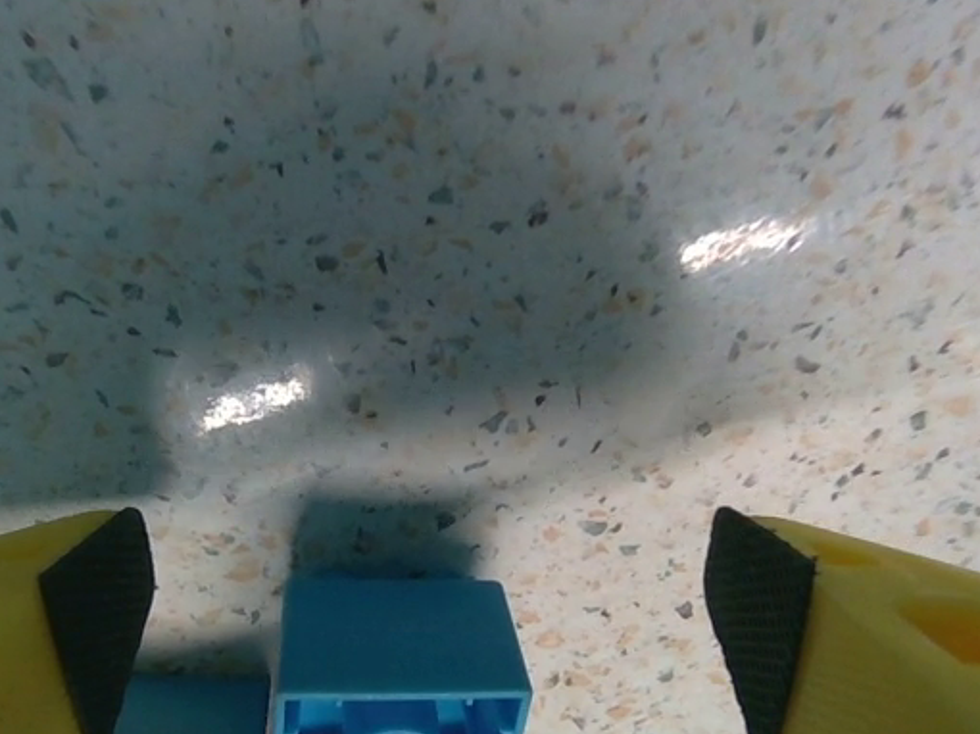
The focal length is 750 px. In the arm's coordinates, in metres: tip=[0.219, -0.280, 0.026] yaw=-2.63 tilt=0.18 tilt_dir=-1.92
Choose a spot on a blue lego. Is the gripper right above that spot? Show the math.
Blue lego: at (402, 665)
Going straight down, the gripper lands at: (415, 481)
Gap right in the picture: about -0.004 m
Gap up in the picture: about -0.014 m
Picture right, in the arm's axes = (cos(yaw), sin(yaw)) = (cos(-2.63), sin(-2.63)) = (-0.872, -0.490)
Picture up, in the arm's axes = (-sin(yaw), cos(yaw)) = (0.490, -0.872)
Move = gap right * picture right + gap up * picture up = -0.004 * (-0.872, -0.490) + (-0.014) * (0.490, -0.872) = (-0.003, 0.014) m
Goal = tip + move = (0.219, -0.280) + (-0.003, 0.014) = (0.216, -0.266) m
Length of the move = sqrt((-0.003)^2 + 0.014^2) = 0.014 m
Lined up (within 0.02 m)? 0.014 < 0.02, so yes
